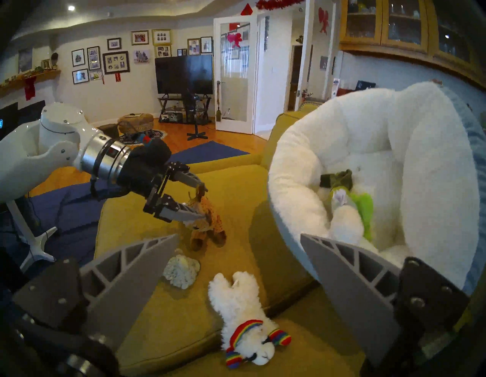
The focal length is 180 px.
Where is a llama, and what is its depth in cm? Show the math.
Location: (245, 311)
Opposite edges: (237, 271), (262, 365)
Size in the image = √((262 - 237)² + (365 - 271)²) = 97 px
Real size ≈ 15.9 cm
Depth = focal length × real size / size in the image = 180 × 15.9 / 97 = 29.5 cm
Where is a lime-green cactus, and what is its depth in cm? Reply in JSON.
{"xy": [364, 208], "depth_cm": 33.4}
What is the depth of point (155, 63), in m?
3.952
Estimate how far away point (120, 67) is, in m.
3.719
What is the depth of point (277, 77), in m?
3.198
